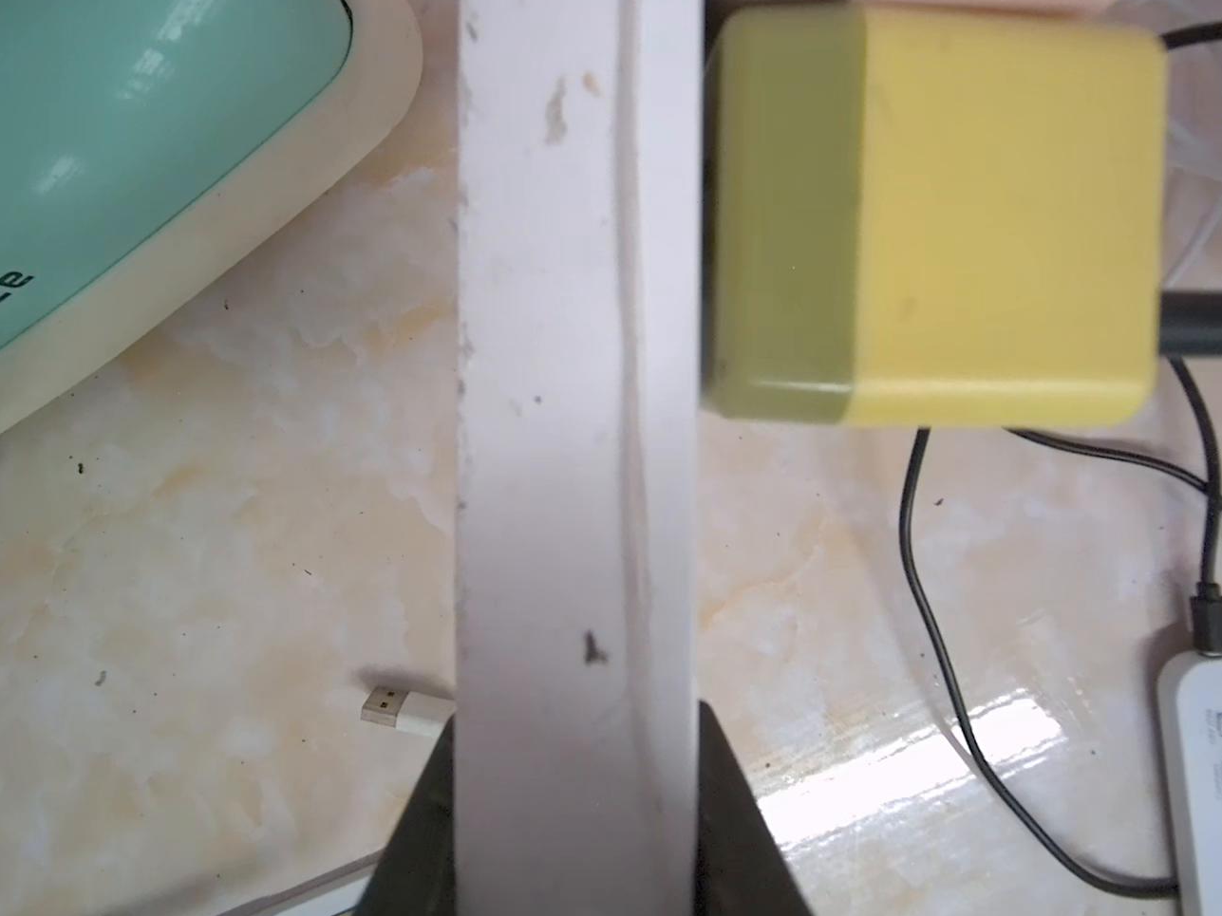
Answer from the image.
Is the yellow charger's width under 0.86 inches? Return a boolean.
False
